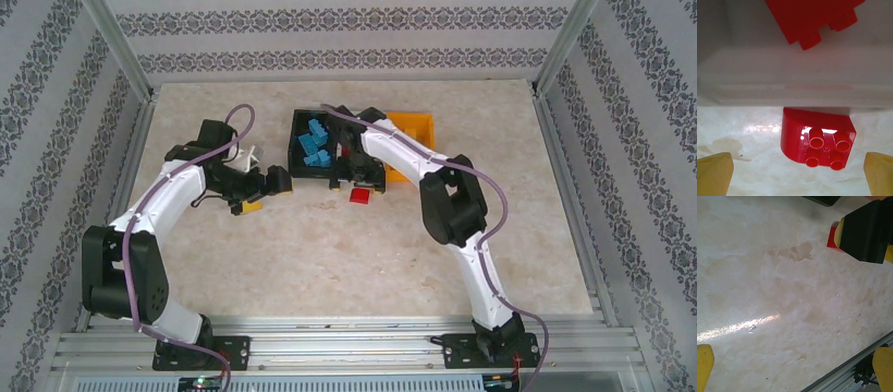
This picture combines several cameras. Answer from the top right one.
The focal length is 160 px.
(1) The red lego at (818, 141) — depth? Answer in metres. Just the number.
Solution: 0.100
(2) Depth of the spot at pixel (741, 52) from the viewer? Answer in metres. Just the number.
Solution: 0.096
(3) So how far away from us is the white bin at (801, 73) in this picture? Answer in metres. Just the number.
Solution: 0.099
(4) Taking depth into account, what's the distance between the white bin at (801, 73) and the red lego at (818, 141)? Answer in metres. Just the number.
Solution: 0.043
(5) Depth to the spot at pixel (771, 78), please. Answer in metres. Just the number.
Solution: 0.101
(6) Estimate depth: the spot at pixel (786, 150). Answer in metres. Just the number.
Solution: 0.113
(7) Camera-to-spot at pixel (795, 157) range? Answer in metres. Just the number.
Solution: 0.109
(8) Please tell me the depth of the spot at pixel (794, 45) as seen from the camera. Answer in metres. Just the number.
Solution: 0.094
